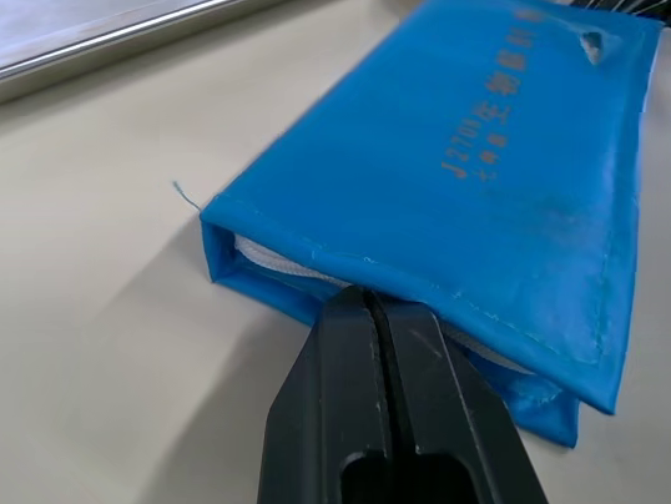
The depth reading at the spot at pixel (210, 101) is 156 mm.
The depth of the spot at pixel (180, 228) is 118 mm.
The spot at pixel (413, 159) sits 122 mm from the camera.
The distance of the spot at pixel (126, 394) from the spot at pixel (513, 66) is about 153 mm.
